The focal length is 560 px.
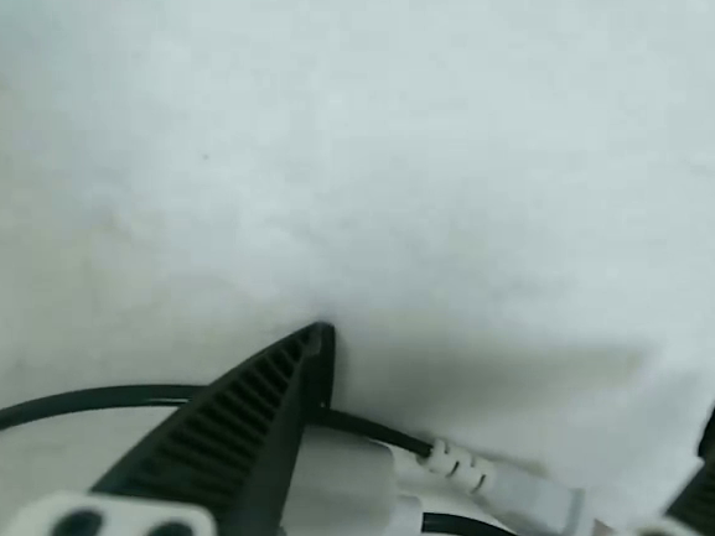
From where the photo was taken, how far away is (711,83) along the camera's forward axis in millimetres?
107

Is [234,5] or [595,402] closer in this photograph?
[234,5]

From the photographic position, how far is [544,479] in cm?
14.9

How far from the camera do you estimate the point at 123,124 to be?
10.5cm

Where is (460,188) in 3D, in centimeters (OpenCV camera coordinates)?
(2.1, -1.6, 11.3)

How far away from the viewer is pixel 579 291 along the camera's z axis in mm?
123

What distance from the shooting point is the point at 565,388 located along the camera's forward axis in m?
0.137

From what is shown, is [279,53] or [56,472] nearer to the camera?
[279,53]

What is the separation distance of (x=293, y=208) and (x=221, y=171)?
1.6 centimetres

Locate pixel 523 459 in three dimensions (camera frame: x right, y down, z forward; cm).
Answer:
(4.4, 5.1, 14.8)

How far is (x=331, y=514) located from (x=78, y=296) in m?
0.075

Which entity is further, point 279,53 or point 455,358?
point 455,358

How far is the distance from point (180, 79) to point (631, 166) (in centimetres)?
8.8

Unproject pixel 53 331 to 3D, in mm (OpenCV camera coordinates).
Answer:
(-69, 14, 128)

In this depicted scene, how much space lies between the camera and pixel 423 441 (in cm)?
14.5

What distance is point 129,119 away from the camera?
104 millimetres

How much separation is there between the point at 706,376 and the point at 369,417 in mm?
82

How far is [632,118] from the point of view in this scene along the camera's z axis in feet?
0.354

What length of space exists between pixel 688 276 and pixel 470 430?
63 millimetres

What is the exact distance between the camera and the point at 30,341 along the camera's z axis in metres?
0.129

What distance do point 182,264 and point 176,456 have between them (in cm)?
4.3
